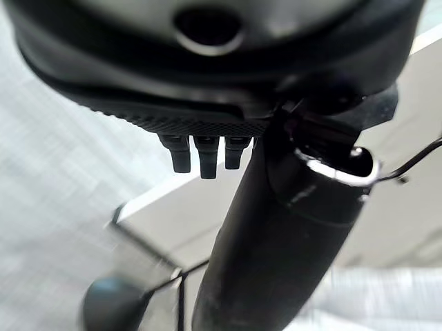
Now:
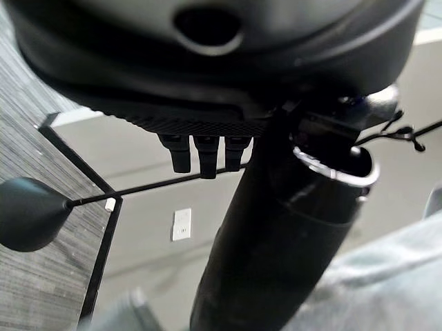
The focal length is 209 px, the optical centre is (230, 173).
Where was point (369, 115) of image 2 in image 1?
on the gripper
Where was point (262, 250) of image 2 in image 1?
on the gripper
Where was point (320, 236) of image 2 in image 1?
on the gripper
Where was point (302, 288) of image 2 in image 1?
on the gripper
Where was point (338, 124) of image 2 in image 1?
on the gripper
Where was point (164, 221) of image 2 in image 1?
hidden
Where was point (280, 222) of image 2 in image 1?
on the gripper
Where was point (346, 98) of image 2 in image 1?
on the gripper
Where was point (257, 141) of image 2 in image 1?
on the gripper
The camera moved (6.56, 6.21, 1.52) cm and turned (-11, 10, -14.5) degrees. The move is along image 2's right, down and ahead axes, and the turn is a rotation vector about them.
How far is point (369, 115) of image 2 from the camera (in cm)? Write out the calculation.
Match in image 1: it moves with the camera, so can't triangulate
Estimated depth ≈ 6.3 cm
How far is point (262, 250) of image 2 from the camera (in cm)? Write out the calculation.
Match in image 1: it moves with the camera, so can't triangulate
Estimated depth ≈ 6.8 cm
